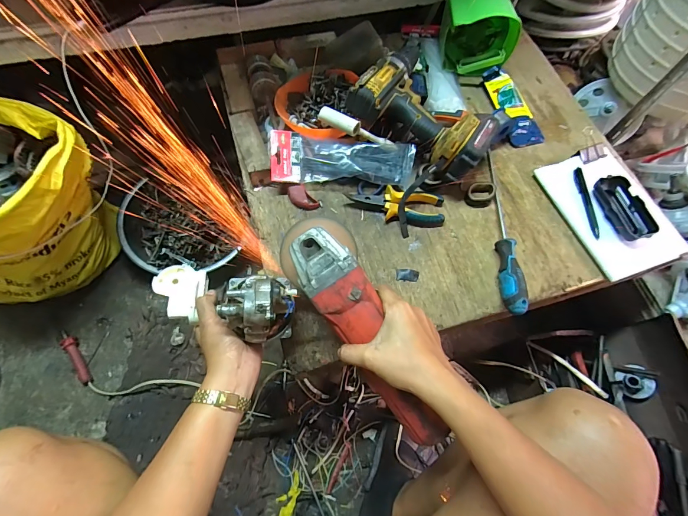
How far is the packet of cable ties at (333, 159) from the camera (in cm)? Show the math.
Edges: (269, 153), (413, 166)
Real size across the line of sight ≈ 22.7 cm
Apparent size = √((413 − 269)² + (166 − 153)²) = 145 px
Focal length ≈ 340 px
Depth = focal length × real size / apparent size = 340 × 22.7 / 145 = 53.2 cm
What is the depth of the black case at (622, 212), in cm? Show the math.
Edges: (605, 177), (642, 238)
Real size across the line of sight ≈ 11.3 cm
Apparent size = √((642 − 605)² + (238 − 177)²) = 71 px
Depth = focal length × real size / apparent size = 340 × 11.3 / 71 = 54.1 cm
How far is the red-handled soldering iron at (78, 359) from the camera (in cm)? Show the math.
Edges: (63, 332), (90, 382)
Real size across the line of sight ≈ 12.4 cm
Apparent size = √((90 − 63)² + (382 − 332)²) = 57 px
Depth = focal length × real size / apparent size = 340 × 12.4 / 57 = 74.0 cm
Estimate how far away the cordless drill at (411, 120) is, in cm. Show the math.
Edges: (371, 67), (474, 168)
Real size across the line of sight ≈ 22.6 cm
Apparent size = √((474 − 371)² + (168 − 67)²) = 144 px
Depth = focal length × real size / apparent size = 340 × 22.6 / 144 = 53.4 cm
